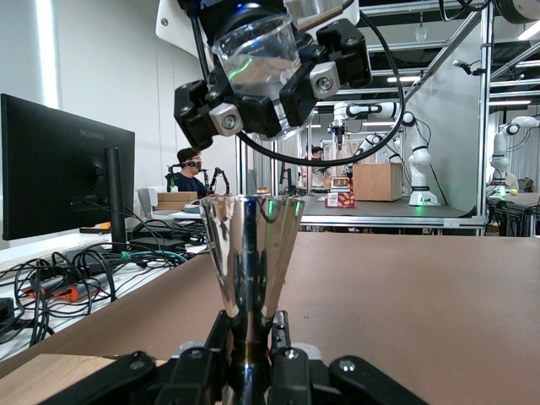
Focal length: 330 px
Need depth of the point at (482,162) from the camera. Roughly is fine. 1877 mm
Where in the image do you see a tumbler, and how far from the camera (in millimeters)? (258,57), 231 mm
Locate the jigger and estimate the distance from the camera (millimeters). (251,254), 108 mm
